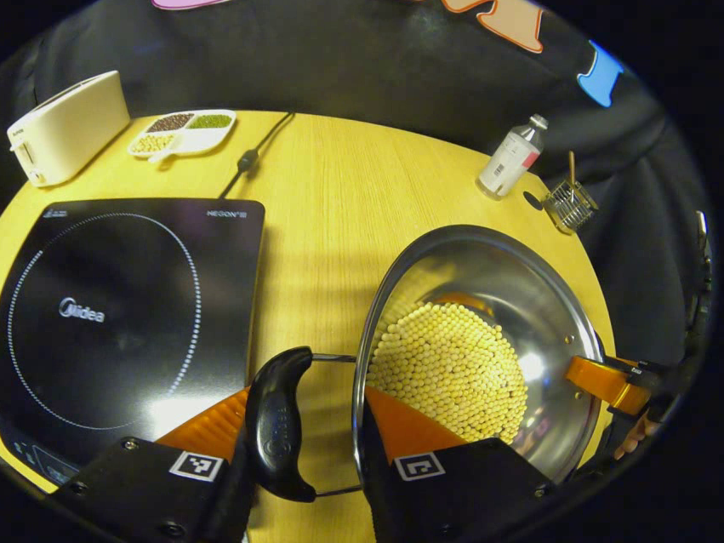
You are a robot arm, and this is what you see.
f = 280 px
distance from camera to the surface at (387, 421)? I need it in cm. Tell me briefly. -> 9.7 cm or so.
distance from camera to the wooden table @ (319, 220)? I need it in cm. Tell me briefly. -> 27.1 cm or so.
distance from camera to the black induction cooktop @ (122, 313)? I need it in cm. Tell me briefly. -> 12.3 cm or so.
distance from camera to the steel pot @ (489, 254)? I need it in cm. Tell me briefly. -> 19.9 cm or so.
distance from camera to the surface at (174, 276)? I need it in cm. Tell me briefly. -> 14.9 cm or so.
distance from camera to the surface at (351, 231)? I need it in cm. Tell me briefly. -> 27.5 cm or so.
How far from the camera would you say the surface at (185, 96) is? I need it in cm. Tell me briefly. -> Maybe 30.6 cm.
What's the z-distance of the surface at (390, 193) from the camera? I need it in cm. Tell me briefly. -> About 32.8 cm.
